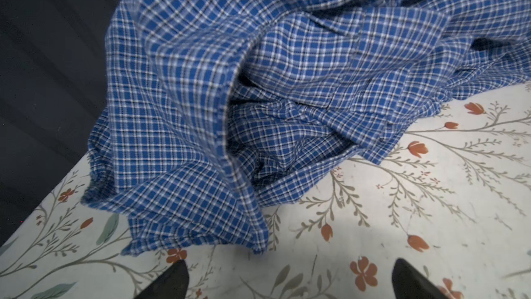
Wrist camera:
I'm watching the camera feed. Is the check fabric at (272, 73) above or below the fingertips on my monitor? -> Above
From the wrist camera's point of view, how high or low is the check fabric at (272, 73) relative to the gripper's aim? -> Up 7.4 cm
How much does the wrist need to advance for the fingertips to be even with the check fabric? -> 5.5 cm
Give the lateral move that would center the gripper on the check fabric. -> Left 0.8 cm
